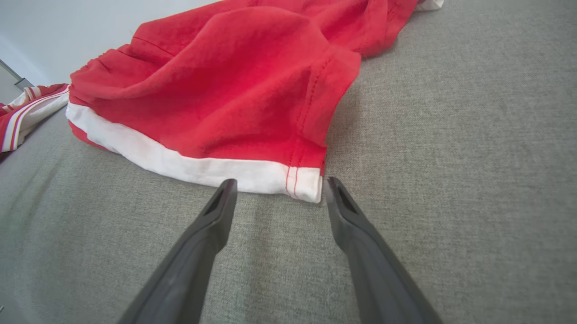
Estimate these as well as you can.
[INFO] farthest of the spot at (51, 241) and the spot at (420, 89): The spot at (51, 241)
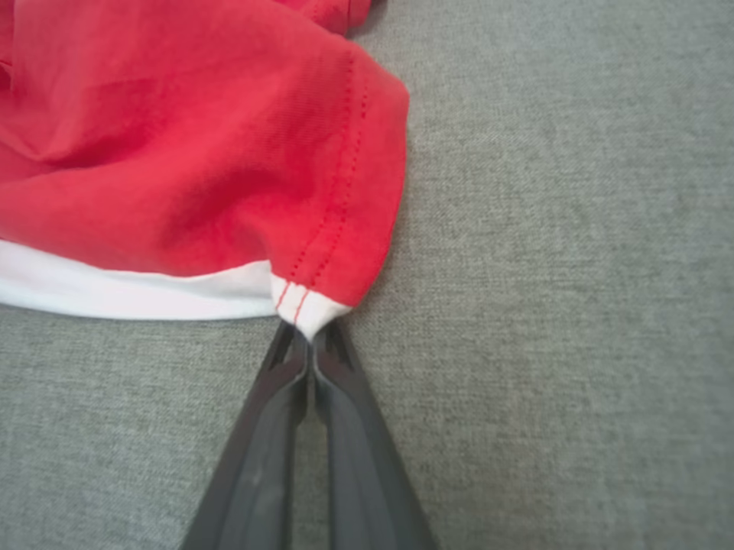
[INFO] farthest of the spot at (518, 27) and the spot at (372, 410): The spot at (518, 27)
